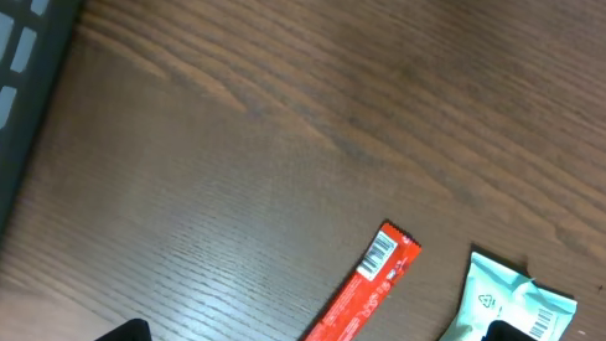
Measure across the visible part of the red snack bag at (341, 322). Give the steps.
True size ≈ 2.7 cm
Edges: (326, 311), (355, 333)
Size in pixels = √((355 - 326)² + (333 - 311)²) = 36 px
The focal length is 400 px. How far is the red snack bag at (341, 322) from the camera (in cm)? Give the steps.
Distance from the camera = focal length × true size / size in pixels = 400 × 2.7 / 36 = 30.0 cm
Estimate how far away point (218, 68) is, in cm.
28.7
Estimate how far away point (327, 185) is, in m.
0.290
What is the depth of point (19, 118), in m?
0.260
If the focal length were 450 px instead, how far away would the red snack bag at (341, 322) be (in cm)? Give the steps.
Distance from the camera = focal length × true size / size in pixels = 450 × 2.7 / 36 = 33.8 cm
